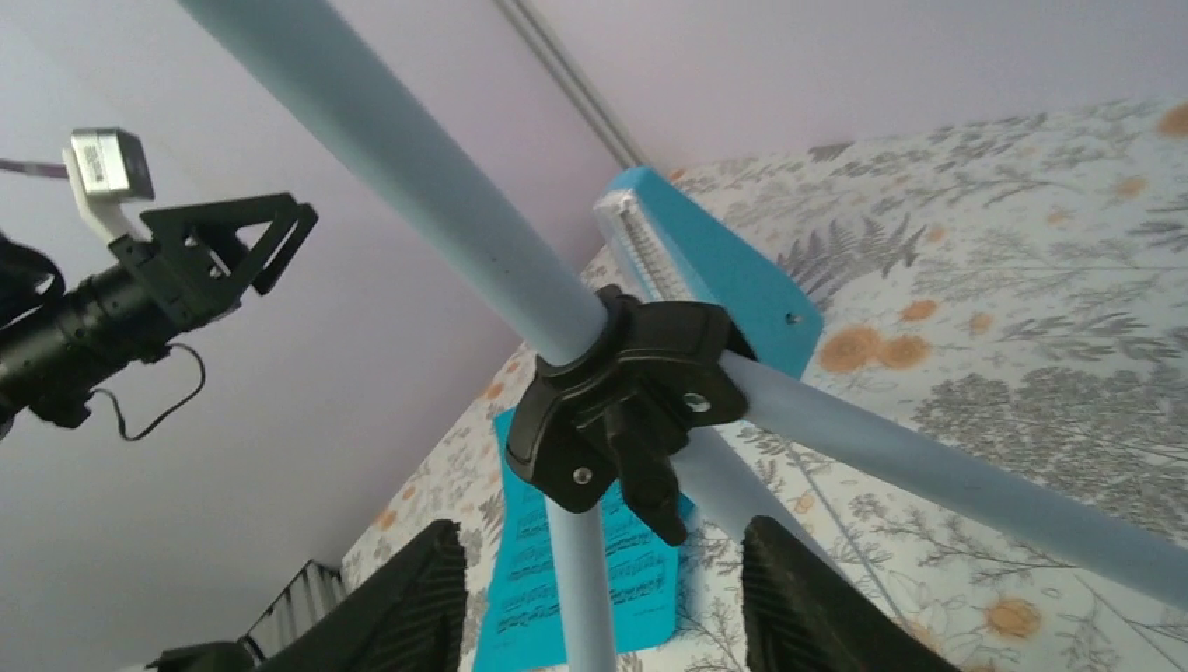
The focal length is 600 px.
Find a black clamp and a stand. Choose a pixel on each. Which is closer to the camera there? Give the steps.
Black clamp: at (612, 406), depth ~ 12.7 cm
Stand: at (290, 41), depth ~ 9.3 cm
Comparison: 9.3 < 12.7
Answer: stand
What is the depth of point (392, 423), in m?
0.81
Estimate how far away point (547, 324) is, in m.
0.12
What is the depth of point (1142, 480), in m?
0.28
